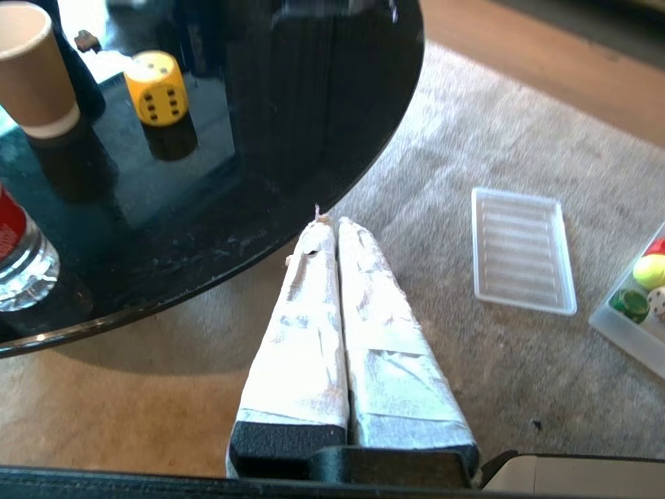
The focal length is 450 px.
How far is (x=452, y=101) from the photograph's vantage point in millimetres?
1152

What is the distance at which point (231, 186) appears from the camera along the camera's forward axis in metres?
0.395

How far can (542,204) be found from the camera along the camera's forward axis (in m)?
0.986

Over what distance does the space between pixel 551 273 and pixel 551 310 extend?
8.1 centimetres

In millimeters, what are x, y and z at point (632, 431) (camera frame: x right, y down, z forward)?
(473, 289, 751)

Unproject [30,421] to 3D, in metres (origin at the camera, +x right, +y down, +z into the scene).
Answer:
(-0.477, 0.272, 0.659)

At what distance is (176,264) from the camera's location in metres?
0.345

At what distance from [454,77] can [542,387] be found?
80.0cm

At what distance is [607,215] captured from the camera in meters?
0.989

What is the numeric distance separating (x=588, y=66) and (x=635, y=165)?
0.362 meters

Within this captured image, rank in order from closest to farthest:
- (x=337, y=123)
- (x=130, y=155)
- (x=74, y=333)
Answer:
1. (x=74, y=333)
2. (x=130, y=155)
3. (x=337, y=123)

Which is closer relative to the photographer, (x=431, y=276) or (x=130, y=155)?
(x=130, y=155)

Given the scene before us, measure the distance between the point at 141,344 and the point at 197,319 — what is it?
0.103 meters

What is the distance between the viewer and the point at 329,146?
0.436 metres

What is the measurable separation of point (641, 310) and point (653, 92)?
72.6 cm

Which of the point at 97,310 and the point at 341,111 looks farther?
the point at 341,111

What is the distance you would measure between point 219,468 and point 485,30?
1.326 metres

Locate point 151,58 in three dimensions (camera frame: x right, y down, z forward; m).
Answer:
(-0.168, -0.176, 0.402)

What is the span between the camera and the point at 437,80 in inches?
47.09

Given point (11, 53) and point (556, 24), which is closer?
point (11, 53)

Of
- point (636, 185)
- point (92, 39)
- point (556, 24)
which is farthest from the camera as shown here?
point (556, 24)

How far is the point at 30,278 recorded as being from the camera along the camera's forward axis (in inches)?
11.65

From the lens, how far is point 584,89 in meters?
1.219
